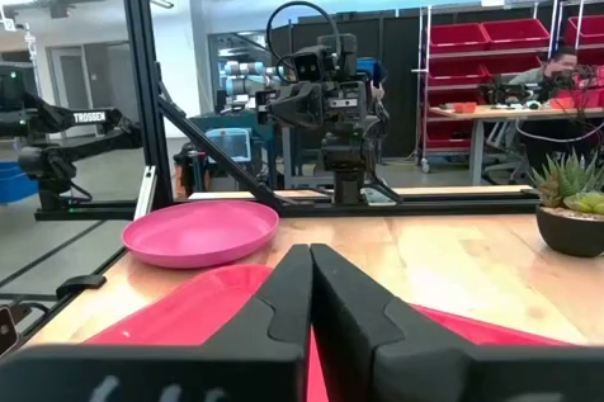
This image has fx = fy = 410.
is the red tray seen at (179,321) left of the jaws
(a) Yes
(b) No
(a)
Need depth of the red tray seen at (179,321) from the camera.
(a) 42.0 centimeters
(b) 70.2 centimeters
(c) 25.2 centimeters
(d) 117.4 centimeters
(a)
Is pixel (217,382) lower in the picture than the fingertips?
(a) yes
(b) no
(a)
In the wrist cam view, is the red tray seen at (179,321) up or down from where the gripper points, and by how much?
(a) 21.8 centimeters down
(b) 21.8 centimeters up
(a)
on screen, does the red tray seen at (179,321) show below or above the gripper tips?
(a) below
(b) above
(a)
